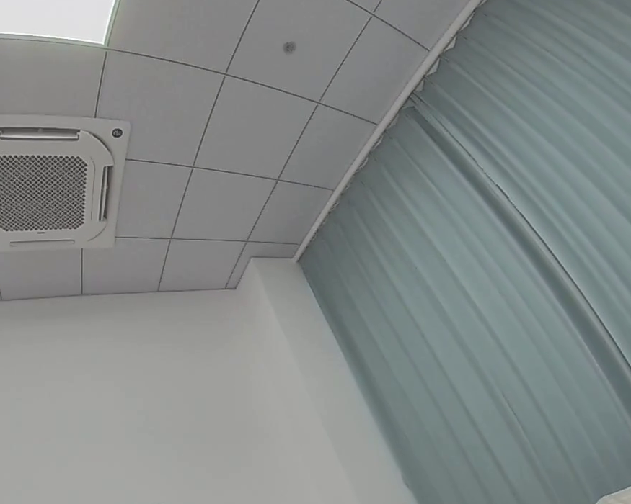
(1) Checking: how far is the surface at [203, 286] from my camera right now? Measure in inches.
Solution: Close to 124.7 in.
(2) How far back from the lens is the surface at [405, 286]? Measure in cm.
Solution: Close to 237.3 cm.
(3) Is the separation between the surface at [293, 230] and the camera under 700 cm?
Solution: yes
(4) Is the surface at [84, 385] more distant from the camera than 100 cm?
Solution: yes
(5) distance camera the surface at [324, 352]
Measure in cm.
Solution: Estimated at 274.1 cm.
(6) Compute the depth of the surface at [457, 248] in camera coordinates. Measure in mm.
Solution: 2082 mm, roughly.
